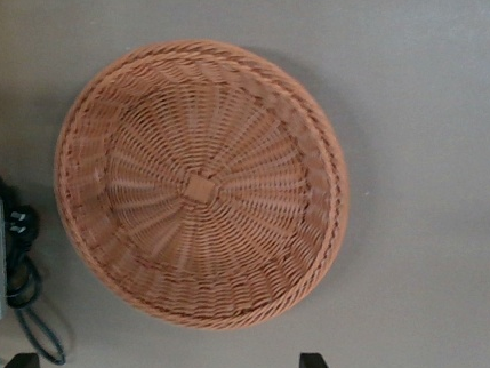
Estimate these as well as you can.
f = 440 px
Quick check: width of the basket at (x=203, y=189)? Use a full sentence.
The basket at (x=203, y=189) is roughly 0.290 meters across.

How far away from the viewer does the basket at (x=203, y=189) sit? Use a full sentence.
From the lens, the basket at (x=203, y=189) is about 0.467 meters away.

